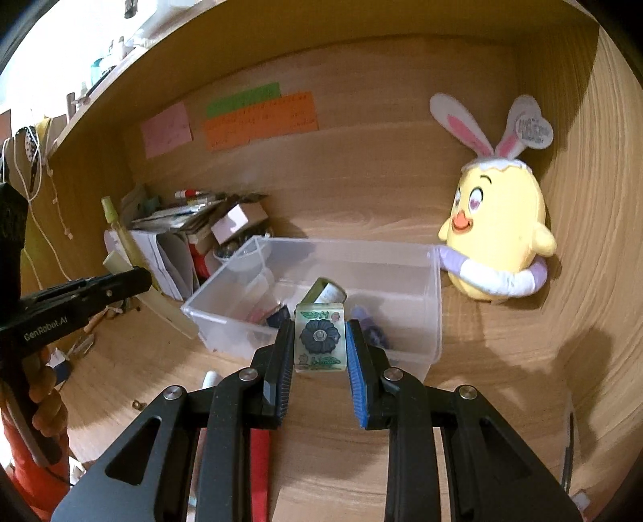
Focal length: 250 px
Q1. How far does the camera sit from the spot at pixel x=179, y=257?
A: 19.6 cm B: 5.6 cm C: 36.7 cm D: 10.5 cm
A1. C

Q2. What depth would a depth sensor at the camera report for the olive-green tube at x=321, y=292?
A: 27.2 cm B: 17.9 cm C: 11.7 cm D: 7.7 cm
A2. A

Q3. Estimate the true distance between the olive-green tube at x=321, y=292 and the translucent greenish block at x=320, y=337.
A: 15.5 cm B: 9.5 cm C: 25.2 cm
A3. A

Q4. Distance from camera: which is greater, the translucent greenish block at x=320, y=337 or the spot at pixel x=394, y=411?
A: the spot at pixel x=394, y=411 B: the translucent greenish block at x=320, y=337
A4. B

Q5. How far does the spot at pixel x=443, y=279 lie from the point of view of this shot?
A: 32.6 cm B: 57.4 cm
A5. A

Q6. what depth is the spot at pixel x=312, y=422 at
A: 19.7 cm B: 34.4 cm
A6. A

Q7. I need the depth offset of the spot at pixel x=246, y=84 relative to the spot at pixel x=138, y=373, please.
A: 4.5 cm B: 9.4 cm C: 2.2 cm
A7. A

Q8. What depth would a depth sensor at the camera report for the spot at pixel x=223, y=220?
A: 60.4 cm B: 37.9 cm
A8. B

